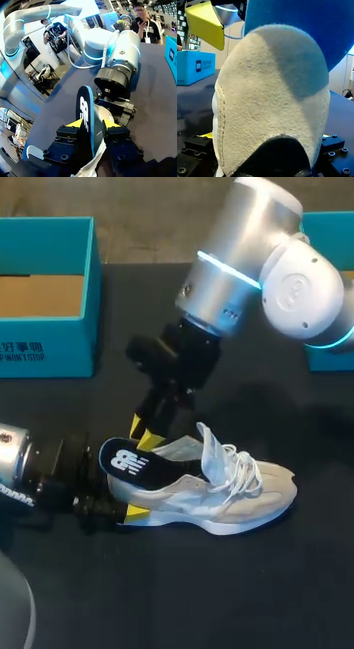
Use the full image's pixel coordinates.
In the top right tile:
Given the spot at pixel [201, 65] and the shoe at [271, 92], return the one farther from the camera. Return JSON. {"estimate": "spot at pixel [201, 65]"}
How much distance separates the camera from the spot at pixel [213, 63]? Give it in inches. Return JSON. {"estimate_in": 25.7}
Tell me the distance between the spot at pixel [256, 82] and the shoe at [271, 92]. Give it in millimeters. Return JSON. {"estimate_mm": 8}
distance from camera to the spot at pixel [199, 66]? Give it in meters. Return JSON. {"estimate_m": 0.447}
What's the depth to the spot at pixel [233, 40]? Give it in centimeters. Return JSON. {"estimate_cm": 223.4}
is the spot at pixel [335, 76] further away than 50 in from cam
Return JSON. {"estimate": true}
